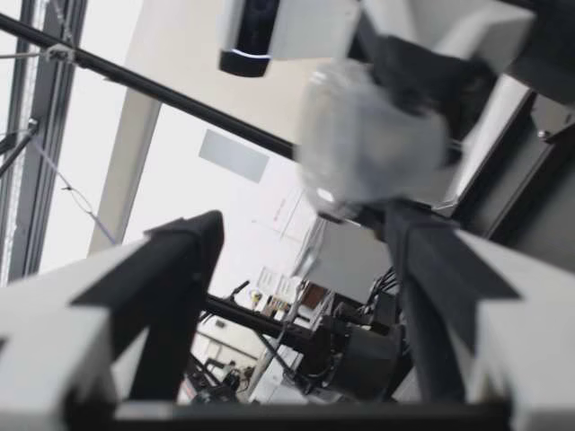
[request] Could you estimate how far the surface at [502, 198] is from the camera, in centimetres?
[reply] 74.4 cm
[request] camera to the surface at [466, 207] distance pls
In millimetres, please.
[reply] 864 mm
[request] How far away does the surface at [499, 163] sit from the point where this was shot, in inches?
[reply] 32.2 in
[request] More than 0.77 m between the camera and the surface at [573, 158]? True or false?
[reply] false
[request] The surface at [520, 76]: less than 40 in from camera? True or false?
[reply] true
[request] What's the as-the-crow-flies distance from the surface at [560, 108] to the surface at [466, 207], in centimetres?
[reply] 26.4 cm
